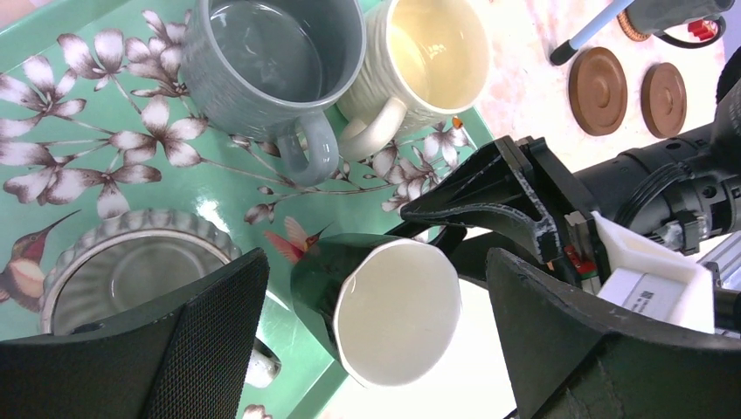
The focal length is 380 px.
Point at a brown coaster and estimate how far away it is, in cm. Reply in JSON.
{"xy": [598, 87], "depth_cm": 47.2}
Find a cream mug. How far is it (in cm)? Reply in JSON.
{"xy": [423, 78], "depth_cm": 33.7}
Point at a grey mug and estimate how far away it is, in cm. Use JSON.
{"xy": [273, 51], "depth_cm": 27.6}
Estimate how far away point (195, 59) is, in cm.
20.9
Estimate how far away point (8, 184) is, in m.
0.211
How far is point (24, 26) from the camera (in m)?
0.206
